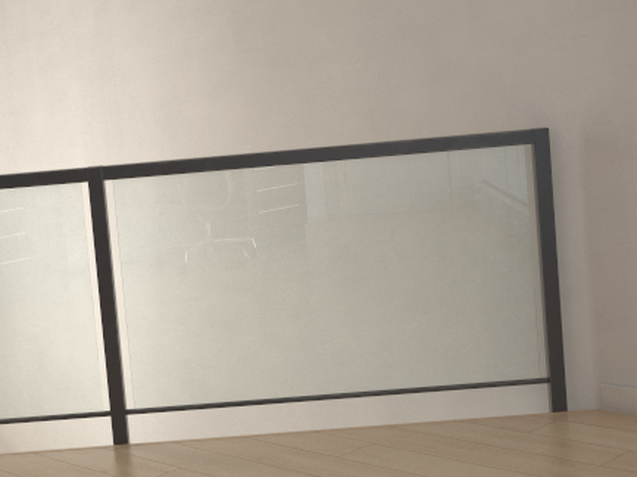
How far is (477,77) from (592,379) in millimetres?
1156

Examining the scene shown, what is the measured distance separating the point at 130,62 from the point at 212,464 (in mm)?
2479

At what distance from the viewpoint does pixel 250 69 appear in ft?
18.5

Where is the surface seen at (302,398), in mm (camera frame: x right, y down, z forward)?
(-61, 568, 4692)

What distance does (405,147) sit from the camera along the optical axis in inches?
180

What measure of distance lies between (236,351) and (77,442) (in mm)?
2598

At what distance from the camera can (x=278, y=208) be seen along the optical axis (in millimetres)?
4606

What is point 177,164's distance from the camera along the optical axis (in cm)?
455

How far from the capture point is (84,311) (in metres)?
4.62

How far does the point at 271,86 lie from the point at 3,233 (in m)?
1.50

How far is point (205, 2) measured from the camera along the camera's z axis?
5766 millimetres

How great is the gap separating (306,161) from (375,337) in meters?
0.68

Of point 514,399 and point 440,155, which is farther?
point 514,399

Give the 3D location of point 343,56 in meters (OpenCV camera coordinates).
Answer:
(0.10, -0.73, 5.27)

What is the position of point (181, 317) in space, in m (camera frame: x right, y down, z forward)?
(-0.49, 0.28, 4.64)

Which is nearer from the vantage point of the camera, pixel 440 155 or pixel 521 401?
pixel 440 155

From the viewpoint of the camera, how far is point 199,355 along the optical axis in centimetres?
466

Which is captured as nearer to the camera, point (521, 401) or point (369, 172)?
point (369, 172)

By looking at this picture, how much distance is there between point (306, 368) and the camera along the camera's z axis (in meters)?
4.69

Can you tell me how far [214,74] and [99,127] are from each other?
0.90 m

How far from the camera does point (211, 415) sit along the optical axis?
618 cm
